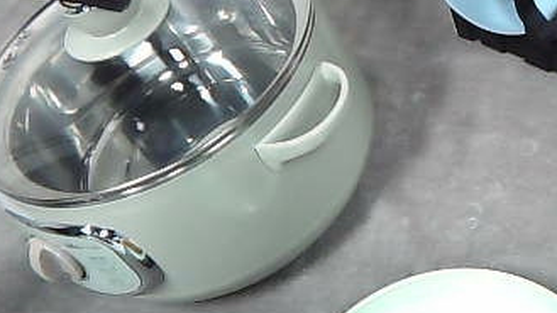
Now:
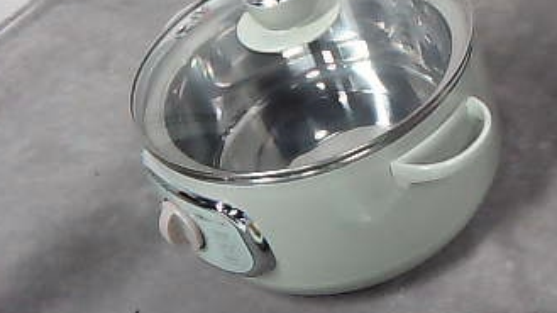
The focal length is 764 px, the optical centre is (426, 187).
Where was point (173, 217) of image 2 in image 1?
[43, 253]
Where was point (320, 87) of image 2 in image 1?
[177, 87]
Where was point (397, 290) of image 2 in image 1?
[299, 272]
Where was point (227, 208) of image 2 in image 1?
[97, 231]
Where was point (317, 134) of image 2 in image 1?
[187, 136]
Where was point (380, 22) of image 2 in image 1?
[218, 7]
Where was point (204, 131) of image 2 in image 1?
[57, 156]
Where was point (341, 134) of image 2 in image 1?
[211, 131]
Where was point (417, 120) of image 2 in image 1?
[273, 97]
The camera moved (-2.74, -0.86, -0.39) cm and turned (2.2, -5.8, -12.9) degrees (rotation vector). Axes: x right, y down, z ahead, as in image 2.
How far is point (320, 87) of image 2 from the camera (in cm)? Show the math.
Same point in image 1: (177, 87)
Lens distortion: small
Without the rotation = (177, 87) rotated by (-2.2, 5.8, 12.9) degrees = (285, 76)
Shift in x = 285 - 320 = -35 px
Pixels from centre = 285 - 426 = -141 px
Depth = (focal length * move right - pixels from centre * move ahead) / shift = (764 * (-2.74) - (-141) * (-0.39)) / (-35) = (-2093.36 - 54.99) / (-35) = -2148.35 / (-35) = 61.4 cm
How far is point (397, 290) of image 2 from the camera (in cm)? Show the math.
Same point in image 1: (299, 272)
Lens distortion: small
Without the rotation = (299, 272) rotated by (-2.2, 5.8, 12.9) degrees = (358, 279)
Shift in x = 358 - 397 = -39 px
Pixels from centre = 358 - 426 = -68 px
Depth = (focal length * move right - pixels from centre * move ahead) / shift = (764 * (-2.74) - (-68) * (-0.39)) / (-39) = (-2093.36 - 26.52) / (-39) = -2119.88 / (-39) = 54.4 cm
